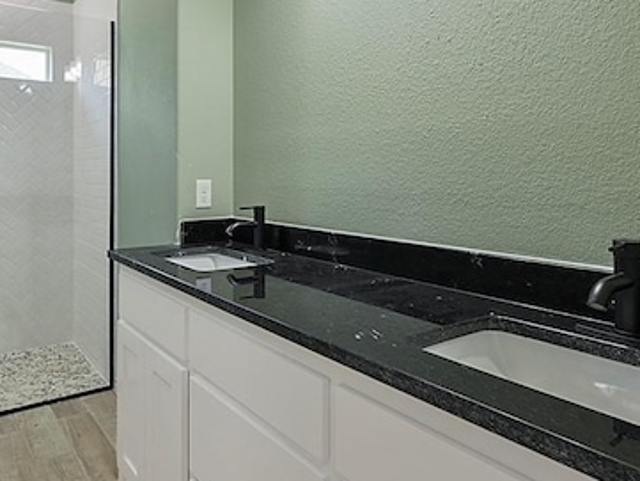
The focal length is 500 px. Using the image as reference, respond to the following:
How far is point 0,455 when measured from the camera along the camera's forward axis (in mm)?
2005

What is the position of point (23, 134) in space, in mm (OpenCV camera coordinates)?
(-1883, -670, 2875)

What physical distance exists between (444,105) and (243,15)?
3.50 ft

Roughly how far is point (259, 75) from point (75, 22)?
5.85ft

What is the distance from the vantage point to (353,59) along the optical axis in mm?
1609

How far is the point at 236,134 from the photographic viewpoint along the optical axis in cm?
212

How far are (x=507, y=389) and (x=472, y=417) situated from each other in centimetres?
8

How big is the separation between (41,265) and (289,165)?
212 cm

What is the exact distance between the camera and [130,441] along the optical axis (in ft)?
5.71

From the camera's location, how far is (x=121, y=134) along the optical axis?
2479 mm

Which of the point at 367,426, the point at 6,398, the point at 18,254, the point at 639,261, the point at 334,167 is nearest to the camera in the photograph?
the point at 367,426

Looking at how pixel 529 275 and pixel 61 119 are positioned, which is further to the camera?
pixel 61 119

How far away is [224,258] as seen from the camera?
6.21 ft

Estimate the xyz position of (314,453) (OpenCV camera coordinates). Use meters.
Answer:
(-0.02, 0.39, 0.99)

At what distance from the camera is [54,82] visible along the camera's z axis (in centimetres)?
293

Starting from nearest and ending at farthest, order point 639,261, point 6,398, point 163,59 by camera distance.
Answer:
point 639,261 → point 163,59 → point 6,398

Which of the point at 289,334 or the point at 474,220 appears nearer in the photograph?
the point at 289,334

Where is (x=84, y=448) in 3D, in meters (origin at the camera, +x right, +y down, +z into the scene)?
(-1.02, 0.89, 2.12)

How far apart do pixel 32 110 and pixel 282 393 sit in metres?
2.77

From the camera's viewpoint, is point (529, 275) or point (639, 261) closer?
point (639, 261)

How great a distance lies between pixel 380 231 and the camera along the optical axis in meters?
1.60

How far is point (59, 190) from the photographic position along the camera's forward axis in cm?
306

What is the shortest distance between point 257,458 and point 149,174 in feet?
4.85
